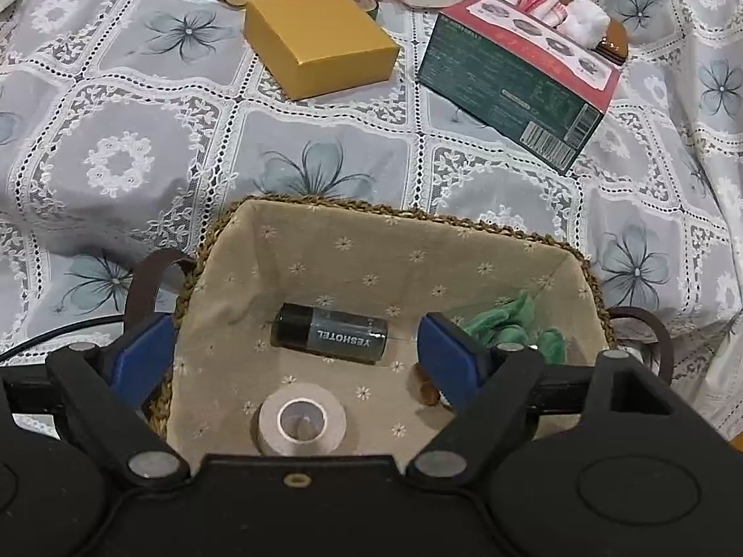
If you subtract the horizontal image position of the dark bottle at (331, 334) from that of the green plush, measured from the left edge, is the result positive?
yes
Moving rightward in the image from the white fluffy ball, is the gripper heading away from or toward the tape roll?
away from
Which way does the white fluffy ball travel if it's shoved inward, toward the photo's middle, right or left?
left
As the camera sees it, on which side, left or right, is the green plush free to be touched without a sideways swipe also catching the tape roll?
right
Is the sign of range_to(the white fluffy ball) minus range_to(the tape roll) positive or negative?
positive
